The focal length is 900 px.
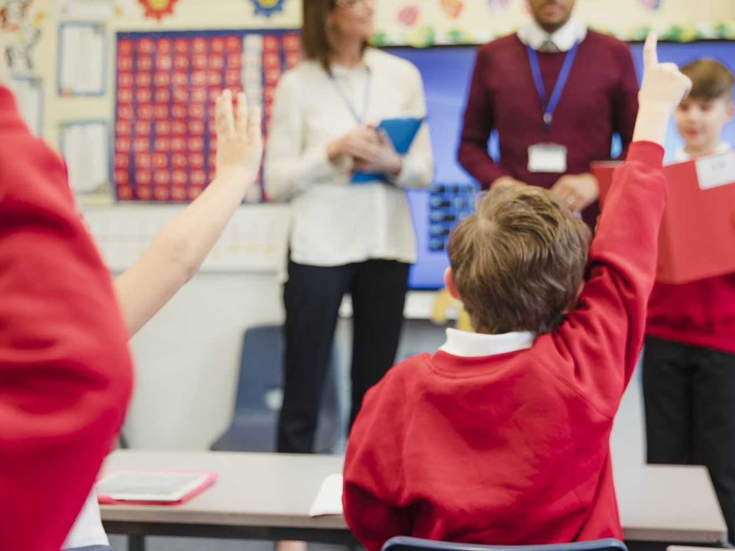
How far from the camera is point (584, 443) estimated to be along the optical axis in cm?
131

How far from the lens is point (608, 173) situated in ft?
7.15

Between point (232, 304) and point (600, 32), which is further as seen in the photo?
point (232, 304)

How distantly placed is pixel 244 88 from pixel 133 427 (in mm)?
1548

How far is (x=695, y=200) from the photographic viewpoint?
238 cm

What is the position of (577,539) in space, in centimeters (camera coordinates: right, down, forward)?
(31, 39, 136)

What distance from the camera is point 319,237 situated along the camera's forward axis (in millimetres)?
2882

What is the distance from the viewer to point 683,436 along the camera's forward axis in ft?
8.78

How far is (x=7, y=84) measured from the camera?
21.0 inches

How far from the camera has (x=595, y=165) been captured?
7.17 ft

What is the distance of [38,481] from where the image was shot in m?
0.49

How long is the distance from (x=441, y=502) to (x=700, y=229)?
1.44 meters

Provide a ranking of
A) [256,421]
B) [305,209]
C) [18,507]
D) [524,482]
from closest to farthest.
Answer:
[18,507] → [524,482] → [305,209] → [256,421]

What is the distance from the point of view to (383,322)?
295cm

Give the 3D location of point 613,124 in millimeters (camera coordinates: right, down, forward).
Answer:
(784, -483, 2872)

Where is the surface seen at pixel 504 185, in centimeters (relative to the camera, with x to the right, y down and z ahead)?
(35, -23, 232)

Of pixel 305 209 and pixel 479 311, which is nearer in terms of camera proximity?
pixel 479 311

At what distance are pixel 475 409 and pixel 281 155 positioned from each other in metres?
1.87

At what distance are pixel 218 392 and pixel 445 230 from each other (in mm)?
1204

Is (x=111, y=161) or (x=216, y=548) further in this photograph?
(x=111, y=161)

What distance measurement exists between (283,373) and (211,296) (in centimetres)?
53

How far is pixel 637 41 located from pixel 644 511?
2.33 meters

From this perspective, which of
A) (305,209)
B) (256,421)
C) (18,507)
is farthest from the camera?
(256,421)
